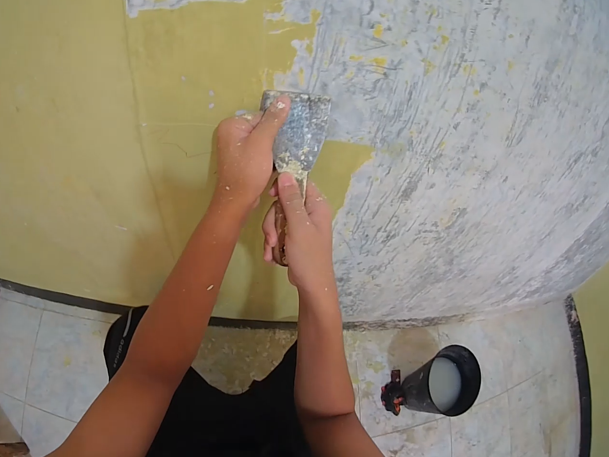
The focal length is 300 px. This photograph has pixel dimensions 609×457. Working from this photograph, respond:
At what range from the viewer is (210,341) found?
2.924ft

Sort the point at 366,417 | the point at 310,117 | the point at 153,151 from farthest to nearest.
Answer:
the point at 366,417
the point at 153,151
the point at 310,117

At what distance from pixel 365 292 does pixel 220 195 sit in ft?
1.847

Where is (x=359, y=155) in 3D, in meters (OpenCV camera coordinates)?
(0.077, -0.097, 0.390)

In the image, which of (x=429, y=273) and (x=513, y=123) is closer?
(x=513, y=123)

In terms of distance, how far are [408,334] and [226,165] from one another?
103.5 cm

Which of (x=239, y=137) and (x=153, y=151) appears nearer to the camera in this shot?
(x=239, y=137)

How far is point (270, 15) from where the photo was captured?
0.232 metres

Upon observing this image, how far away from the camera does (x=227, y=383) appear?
0.831 m

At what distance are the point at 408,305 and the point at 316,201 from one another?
0.686 metres

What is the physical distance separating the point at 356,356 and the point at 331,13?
1009 millimetres

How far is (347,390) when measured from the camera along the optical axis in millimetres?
389

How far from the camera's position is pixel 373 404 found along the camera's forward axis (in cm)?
87.5

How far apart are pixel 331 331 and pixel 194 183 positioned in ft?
0.923

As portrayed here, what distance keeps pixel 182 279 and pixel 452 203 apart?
0.456 m

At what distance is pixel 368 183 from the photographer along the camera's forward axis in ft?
1.432

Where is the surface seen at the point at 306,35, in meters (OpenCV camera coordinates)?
(0.010, -0.195, 0.254)

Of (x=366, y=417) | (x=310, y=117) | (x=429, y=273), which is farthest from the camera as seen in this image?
(x=366, y=417)

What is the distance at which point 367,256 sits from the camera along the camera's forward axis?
0.604m

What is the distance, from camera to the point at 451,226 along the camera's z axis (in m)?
0.544

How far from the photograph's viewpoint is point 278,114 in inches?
11.67

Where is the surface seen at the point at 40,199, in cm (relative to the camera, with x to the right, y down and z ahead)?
(-49.1, -5.1, 38.6)

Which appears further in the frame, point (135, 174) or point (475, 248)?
point (475, 248)
